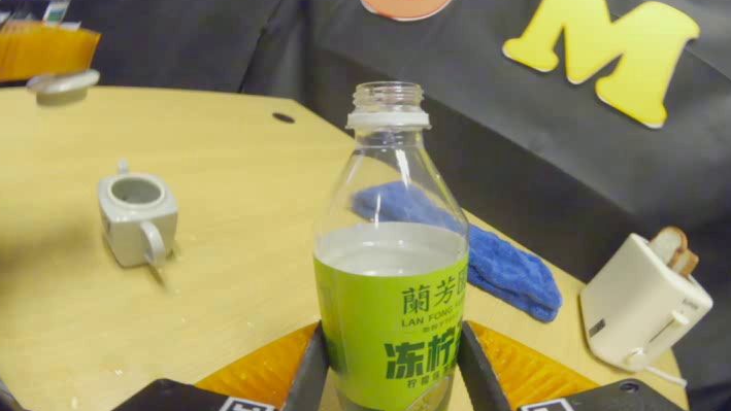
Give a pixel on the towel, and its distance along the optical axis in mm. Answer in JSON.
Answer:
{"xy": [494, 263], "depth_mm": 448}

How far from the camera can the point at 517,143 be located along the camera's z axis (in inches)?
22.77

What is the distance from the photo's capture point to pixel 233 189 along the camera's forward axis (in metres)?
0.422

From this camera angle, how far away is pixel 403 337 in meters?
0.107

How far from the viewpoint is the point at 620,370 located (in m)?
0.303

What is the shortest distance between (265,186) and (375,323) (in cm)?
39.0

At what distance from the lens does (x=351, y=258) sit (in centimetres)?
10.7

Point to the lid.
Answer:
[61, 81]

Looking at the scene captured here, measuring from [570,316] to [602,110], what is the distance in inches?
16.48

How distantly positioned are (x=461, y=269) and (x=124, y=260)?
0.868 feet

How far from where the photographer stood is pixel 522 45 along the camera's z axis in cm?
55.1

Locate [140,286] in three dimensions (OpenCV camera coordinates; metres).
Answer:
(-0.186, 0.079, 0.220)

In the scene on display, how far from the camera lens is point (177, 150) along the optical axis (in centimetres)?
45.4

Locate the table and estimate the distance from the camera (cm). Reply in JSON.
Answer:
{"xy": [230, 184], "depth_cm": 42.9}

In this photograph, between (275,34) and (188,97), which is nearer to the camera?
(188,97)

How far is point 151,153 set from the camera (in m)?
0.414

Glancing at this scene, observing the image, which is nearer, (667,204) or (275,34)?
(667,204)

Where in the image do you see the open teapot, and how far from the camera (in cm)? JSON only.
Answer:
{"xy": [137, 217], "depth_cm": 21.0}

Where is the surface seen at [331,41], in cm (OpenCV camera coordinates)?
(-10.9, -53.2, 84.9)

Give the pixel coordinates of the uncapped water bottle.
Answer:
(392, 286)

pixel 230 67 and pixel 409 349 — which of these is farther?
pixel 230 67

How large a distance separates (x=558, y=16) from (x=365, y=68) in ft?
1.612
